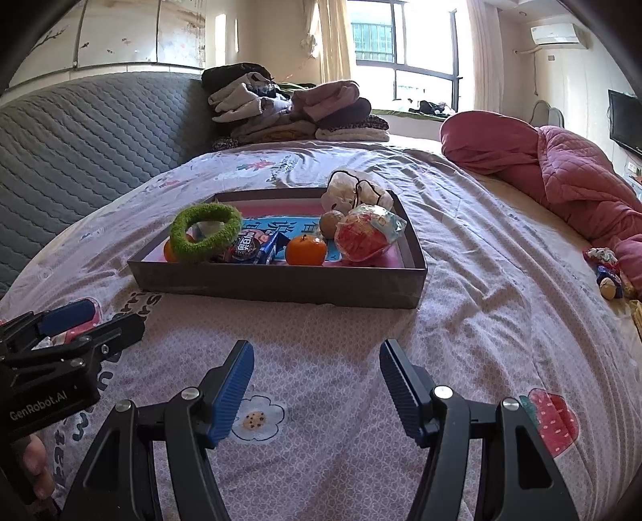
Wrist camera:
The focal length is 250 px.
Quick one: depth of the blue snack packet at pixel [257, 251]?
8.7 in

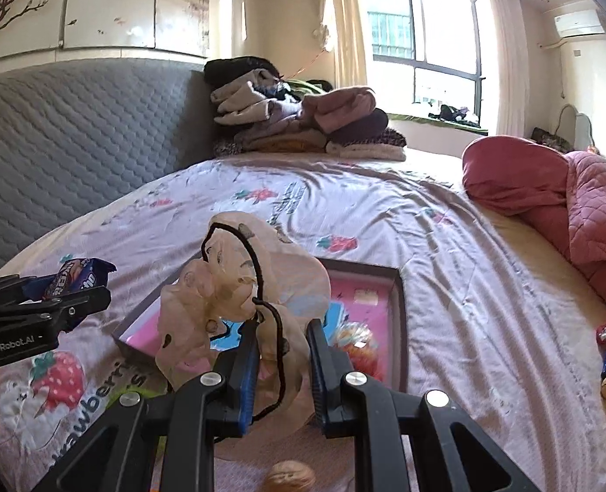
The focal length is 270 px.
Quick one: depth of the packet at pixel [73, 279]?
5.5 in

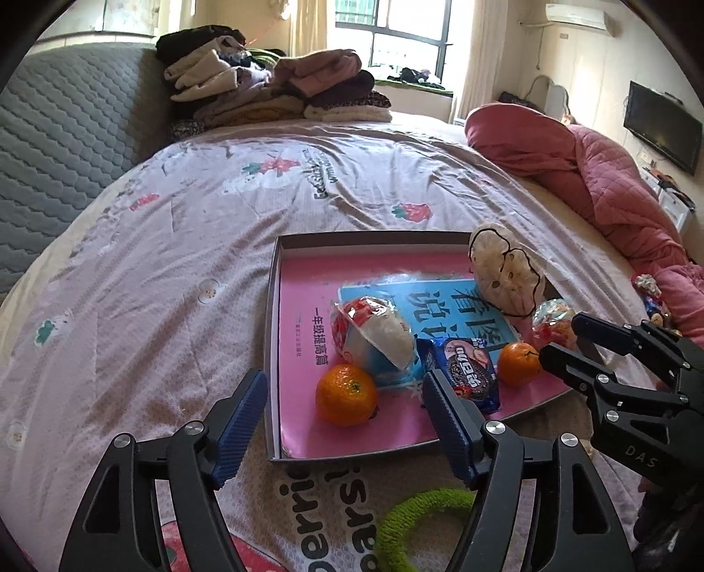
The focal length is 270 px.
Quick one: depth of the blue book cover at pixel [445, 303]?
10.2 in

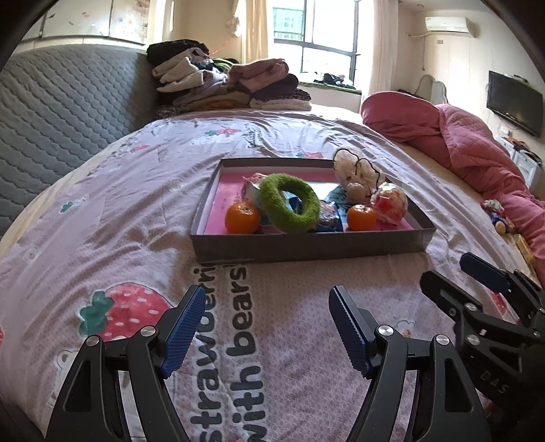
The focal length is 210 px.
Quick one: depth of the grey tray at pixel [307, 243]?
8.0 in

